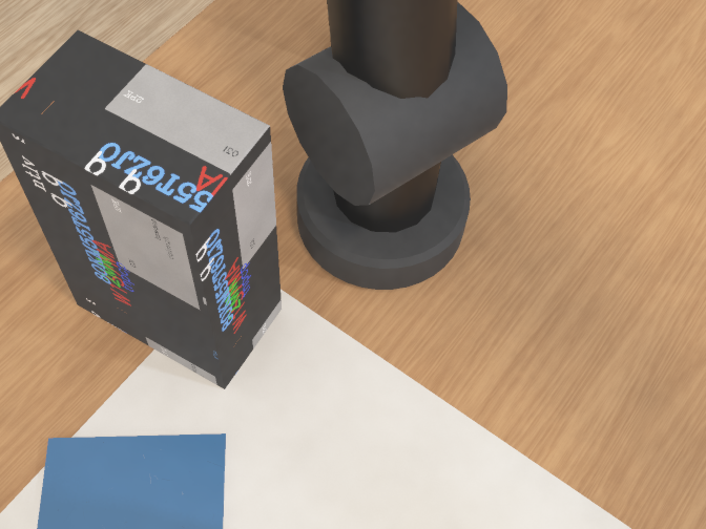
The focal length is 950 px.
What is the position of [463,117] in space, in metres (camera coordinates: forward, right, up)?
(0.494, 0.058, 0.077)

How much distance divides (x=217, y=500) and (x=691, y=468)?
271 millimetres

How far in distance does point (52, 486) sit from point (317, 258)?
204 mm

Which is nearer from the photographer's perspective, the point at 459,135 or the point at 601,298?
the point at 459,135

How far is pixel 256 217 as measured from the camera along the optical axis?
0.468 m

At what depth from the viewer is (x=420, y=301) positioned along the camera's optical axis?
59.2 cm

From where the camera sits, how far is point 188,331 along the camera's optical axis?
0.508 meters

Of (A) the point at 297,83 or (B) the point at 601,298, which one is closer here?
(A) the point at 297,83

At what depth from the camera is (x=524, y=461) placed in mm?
542

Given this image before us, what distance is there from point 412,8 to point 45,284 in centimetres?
29.8

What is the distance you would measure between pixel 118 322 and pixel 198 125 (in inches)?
7.26

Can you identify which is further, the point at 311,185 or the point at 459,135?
the point at 311,185

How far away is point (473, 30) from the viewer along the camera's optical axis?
490 mm

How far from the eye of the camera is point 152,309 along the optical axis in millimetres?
511

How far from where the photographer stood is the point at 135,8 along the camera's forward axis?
1.522 meters

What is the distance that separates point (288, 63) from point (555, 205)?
217 mm

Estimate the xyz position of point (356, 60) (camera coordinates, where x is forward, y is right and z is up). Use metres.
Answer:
(0.461, 0.002, 0.099)

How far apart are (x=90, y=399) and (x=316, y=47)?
0.303 m

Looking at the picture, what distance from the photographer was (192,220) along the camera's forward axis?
0.400 meters

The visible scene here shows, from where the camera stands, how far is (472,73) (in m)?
0.488

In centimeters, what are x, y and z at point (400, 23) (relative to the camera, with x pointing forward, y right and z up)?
(43.5, 2.2, 11.1)
